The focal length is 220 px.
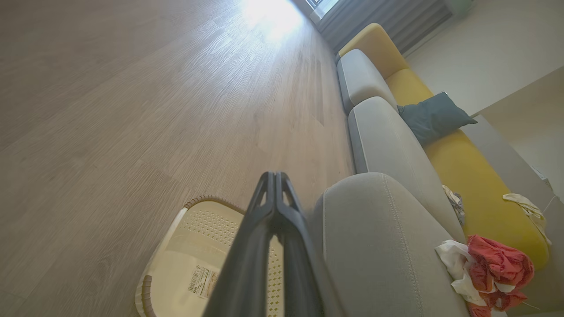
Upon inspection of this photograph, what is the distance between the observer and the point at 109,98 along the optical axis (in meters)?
0.538

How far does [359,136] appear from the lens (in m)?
1.520

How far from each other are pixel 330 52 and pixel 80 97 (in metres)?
3.020

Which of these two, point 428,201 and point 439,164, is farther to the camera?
point 439,164

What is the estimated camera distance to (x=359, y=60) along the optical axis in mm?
2237

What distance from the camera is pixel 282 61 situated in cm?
150.6

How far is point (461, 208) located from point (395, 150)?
0.495m

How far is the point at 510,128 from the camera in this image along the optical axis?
187.9 cm

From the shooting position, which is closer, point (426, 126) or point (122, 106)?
point (122, 106)

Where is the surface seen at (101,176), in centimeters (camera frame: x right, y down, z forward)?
(-37.7, 5.1, 44.6)

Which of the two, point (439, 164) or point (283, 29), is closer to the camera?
point (439, 164)

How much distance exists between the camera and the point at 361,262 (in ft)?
1.741

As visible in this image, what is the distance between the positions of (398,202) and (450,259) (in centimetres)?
17.7

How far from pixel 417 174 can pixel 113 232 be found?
1.202 m

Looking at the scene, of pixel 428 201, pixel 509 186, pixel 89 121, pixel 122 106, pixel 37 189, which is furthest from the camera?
pixel 509 186

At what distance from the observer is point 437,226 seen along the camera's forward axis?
689mm

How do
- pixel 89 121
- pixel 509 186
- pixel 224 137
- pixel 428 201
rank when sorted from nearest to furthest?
pixel 89 121 → pixel 224 137 → pixel 428 201 → pixel 509 186

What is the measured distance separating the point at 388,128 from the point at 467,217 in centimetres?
69.1

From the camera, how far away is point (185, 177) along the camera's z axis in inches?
22.66

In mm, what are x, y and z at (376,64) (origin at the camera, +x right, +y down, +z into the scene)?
(1199, -1091, 2670)

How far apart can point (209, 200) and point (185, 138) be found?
0.286 m

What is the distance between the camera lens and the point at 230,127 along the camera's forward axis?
796 millimetres

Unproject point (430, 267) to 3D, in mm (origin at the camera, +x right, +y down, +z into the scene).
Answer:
(345, 268, 484)
